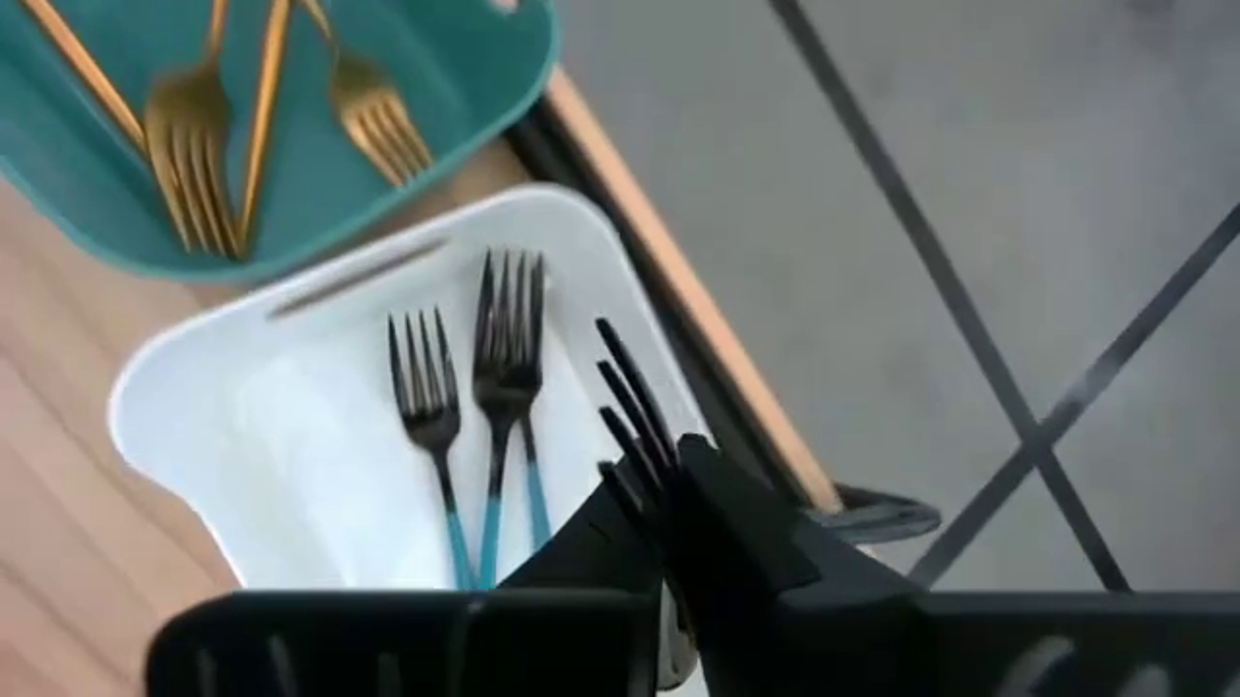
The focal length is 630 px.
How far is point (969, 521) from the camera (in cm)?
146.9
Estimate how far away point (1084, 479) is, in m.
1.627
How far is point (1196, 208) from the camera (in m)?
1.901
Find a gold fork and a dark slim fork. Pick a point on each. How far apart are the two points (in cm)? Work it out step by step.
Gold fork: pixel (369, 105), depth ~ 23.6 cm
Dark slim fork: pixel (429, 403), depth ~ 23.9 cm
Offset across the image ~ 11.5 cm
Depth offset = 23.9 - 23.6 = 0.3 cm
Straight-line distance = sqrt(offset across the image**2 + depth offset**2) = sqrt(11.5**2 + 0.3**2) = 11.5 cm
